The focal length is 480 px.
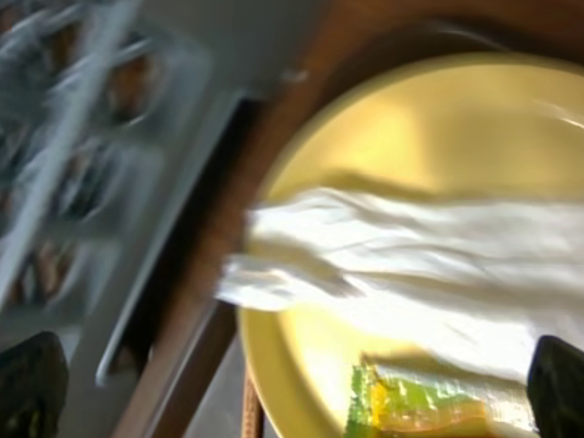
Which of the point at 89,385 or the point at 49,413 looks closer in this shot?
the point at 49,413

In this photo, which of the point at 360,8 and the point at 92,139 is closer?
the point at 92,139

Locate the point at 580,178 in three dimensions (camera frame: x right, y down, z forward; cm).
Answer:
(10.7, -1.5, 17.6)

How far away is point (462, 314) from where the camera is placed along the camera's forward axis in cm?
17.3

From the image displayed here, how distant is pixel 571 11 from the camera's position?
0.18m

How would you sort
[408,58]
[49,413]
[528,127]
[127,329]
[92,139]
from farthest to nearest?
[127,329], [408,58], [528,127], [92,139], [49,413]

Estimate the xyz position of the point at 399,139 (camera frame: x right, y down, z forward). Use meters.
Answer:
(0.045, -0.033, 0.199)

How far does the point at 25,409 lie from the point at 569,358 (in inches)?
3.74

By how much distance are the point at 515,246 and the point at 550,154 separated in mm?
37

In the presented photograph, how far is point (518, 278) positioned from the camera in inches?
6.99

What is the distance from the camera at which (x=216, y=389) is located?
23.4 cm

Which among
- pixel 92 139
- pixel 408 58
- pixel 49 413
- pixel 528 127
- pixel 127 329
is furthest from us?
pixel 127 329

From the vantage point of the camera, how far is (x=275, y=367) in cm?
20.9

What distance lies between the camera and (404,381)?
7.77 inches

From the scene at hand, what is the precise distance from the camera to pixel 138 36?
14.8cm

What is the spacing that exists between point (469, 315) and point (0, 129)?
0.26 meters

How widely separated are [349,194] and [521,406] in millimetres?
104

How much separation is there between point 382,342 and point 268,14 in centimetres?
14.4

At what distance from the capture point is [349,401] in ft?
0.68

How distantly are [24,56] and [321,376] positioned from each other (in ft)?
0.76

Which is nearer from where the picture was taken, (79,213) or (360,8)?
(79,213)

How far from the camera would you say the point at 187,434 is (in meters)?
0.24

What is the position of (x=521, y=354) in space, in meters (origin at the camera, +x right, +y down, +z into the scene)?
(0.078, 0.046, 0.164)
